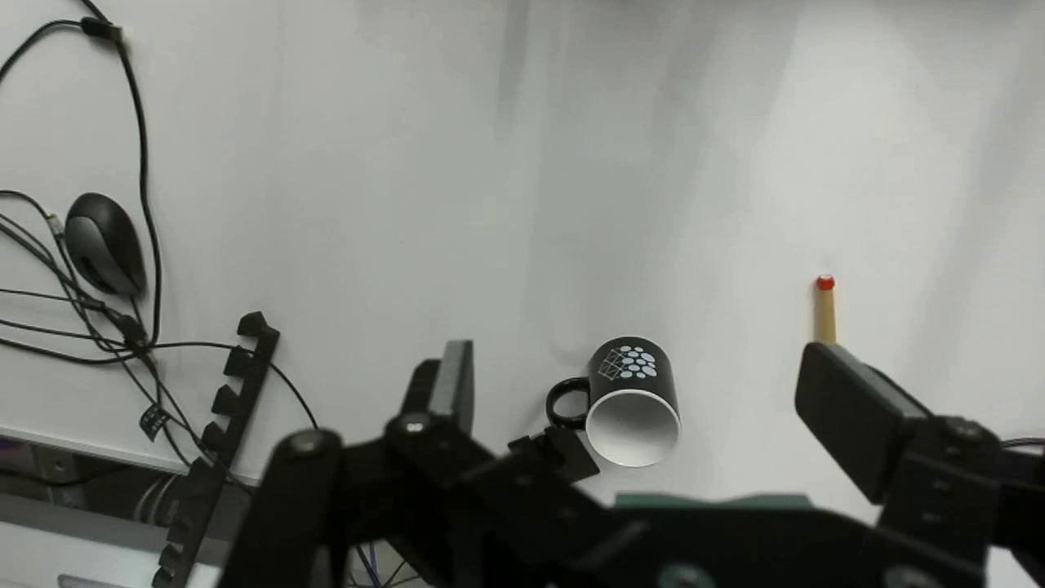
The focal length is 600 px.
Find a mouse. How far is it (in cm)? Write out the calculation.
Pixel: (104, 244)
Edges: (87, 192), (116, 295)
Apparent span = √((116 − 87)² + (295 − 192)²) = 107 px
Physical span ≈ 11.3 cm
Distance from the camera = focal length × physical span ÷ apparent span = 600 × 11.3 ÷ 107 = 63.4 cm
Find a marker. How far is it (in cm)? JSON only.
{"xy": [827, 314], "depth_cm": 55.9}
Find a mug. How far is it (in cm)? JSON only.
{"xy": [633, 368], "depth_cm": 55.0}
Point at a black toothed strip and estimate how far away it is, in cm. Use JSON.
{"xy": [233, 416], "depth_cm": 72.4}
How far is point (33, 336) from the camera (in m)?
0.74
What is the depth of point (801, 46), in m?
0.48
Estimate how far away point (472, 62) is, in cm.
53.0
